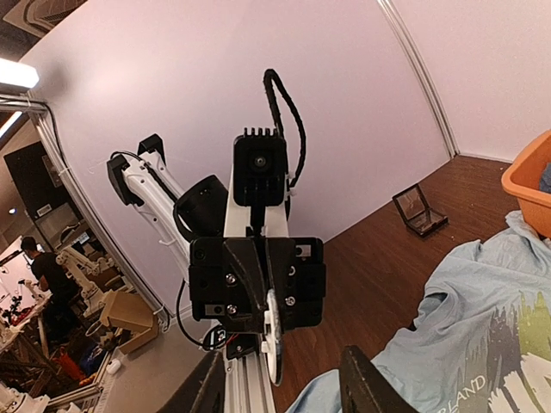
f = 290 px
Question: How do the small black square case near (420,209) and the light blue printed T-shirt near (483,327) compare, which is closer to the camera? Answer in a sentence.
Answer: Weighing the small black square case near (420,209) against the light blue printed T-shirt near (483,327) for camera distance, the nearer is the light blue printed T-shirt.

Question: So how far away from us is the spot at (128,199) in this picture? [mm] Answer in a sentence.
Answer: The picture puts the spot at (128,199) at a depth of 436 mm.

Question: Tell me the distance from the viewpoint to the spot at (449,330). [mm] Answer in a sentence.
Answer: In camera coordinates, the spot at (449,330) has a depth of 300 mm.

